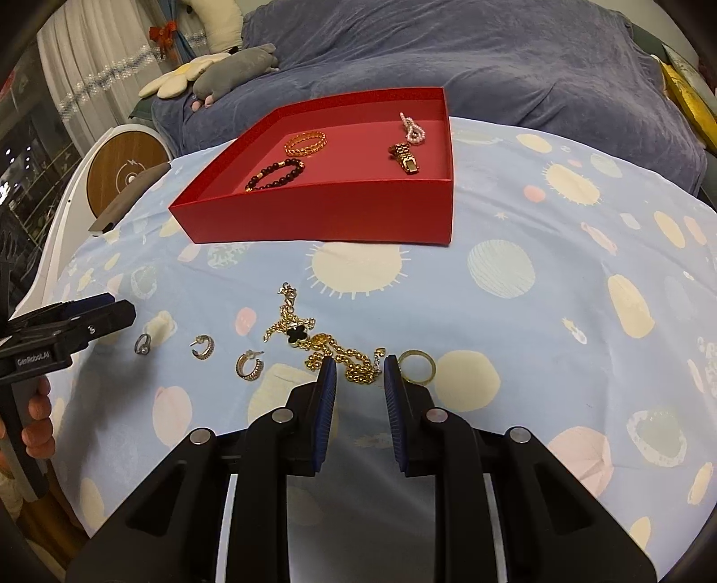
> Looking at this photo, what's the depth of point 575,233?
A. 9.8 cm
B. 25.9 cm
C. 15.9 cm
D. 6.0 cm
C
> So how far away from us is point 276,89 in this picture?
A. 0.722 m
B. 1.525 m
A
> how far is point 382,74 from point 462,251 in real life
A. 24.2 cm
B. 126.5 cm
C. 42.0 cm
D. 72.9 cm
D
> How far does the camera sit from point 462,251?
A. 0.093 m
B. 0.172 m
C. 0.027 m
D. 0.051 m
B
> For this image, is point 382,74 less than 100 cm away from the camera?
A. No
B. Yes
B
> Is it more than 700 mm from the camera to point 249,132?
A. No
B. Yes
A
